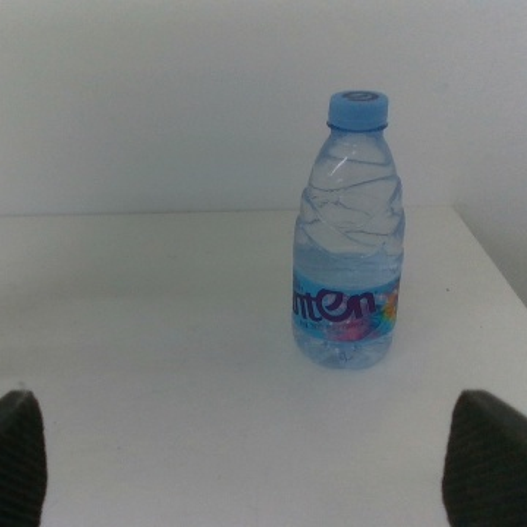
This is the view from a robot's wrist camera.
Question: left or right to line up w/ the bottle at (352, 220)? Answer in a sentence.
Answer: With respect to the fingers, the bottle at (352, 220) is located on the right.

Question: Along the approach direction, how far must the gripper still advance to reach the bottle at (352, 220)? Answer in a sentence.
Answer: Depth-wise, along the approach, the bottle at (352, 220) lies in front of the fingers by 250mm.

